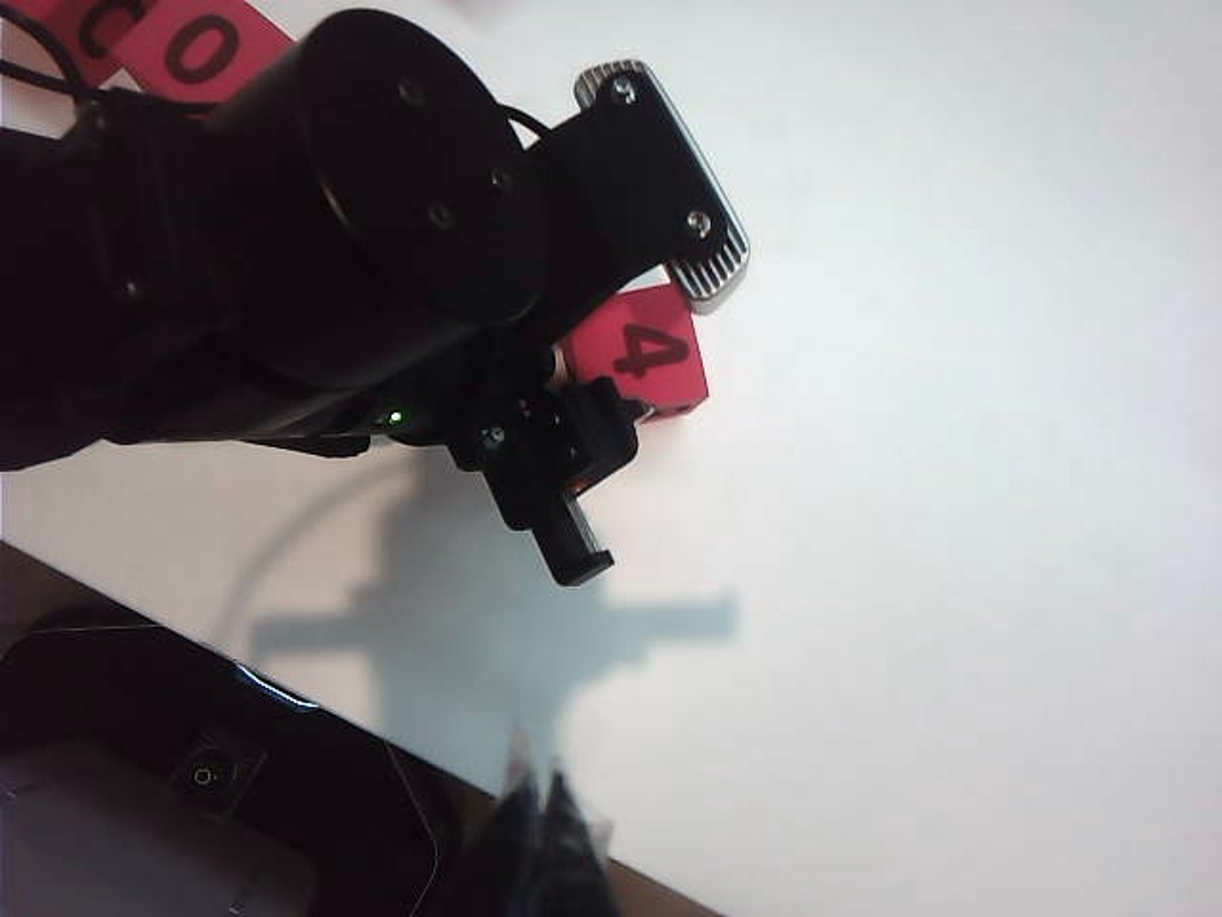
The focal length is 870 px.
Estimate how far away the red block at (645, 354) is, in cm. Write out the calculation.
Actual size ≈ 5.4 cm
Edge pixels: (569, 371), (698, 343)
Size in the image = √((698 - 569)² + (371 - 343)²) = 132 px
Depth = focal length · actual size / size in the image = 870 · 5.4 / 132 = 35.6 cm
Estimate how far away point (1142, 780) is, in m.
0.42
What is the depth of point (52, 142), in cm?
15.3
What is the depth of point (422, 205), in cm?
15.6
